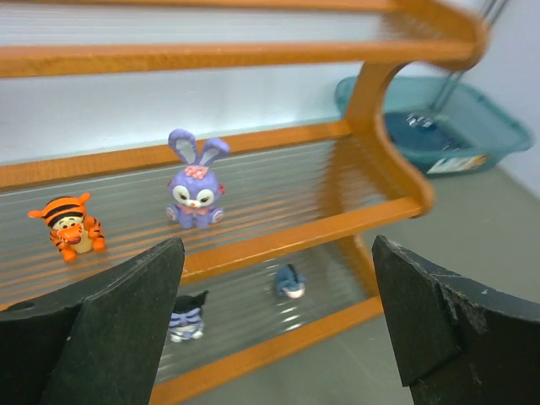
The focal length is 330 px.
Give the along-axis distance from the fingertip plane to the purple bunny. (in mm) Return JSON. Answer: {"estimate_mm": 72}
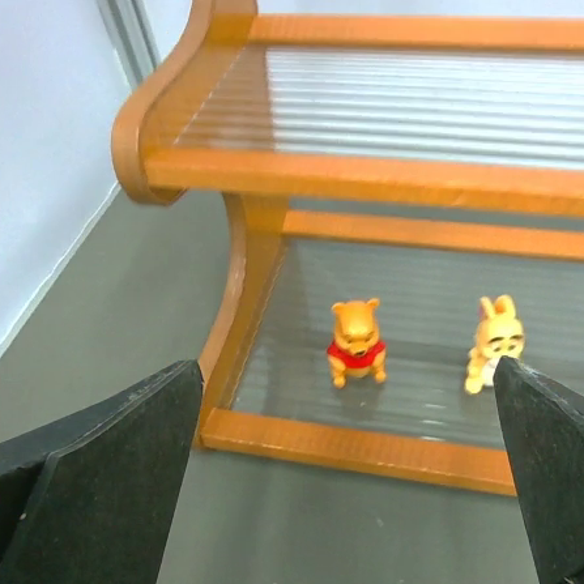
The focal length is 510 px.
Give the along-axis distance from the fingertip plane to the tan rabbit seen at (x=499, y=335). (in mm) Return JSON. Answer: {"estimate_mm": 70}
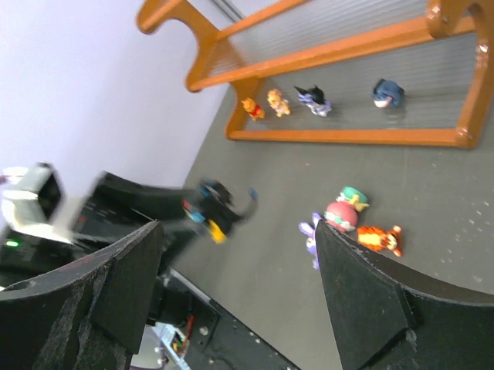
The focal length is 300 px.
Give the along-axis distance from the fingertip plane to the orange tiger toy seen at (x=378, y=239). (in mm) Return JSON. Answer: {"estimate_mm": 101}
